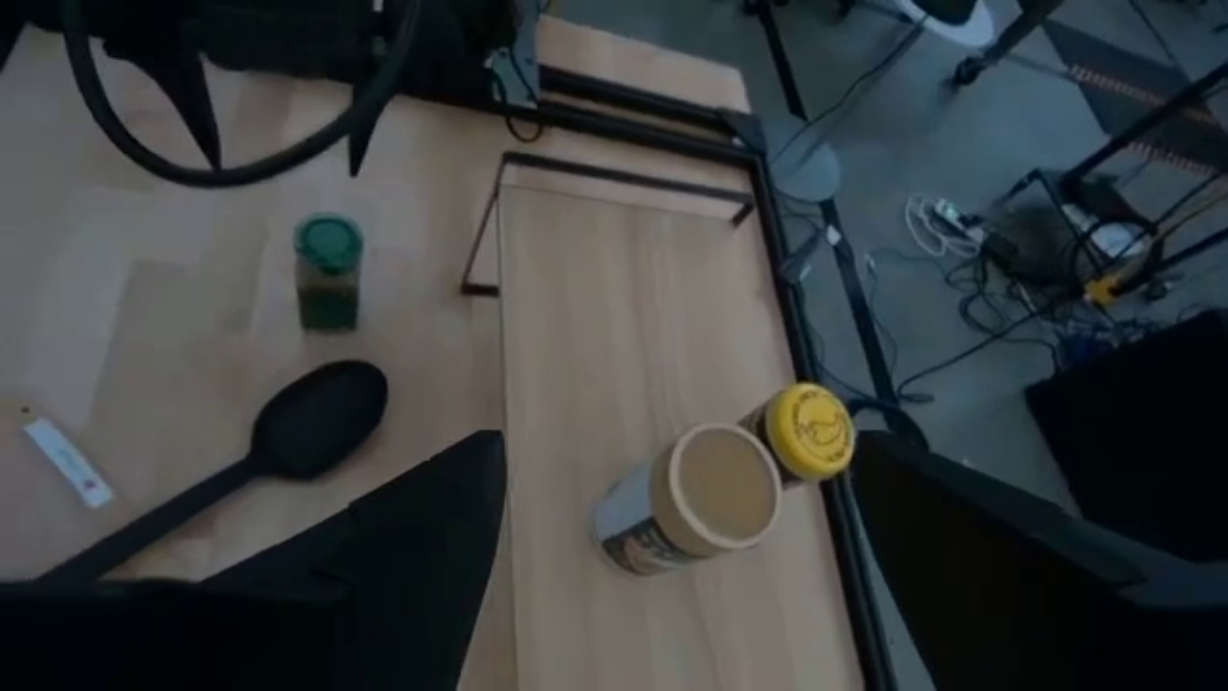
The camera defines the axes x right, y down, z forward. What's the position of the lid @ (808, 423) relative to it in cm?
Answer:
(9.8, 3.9, 32.3)
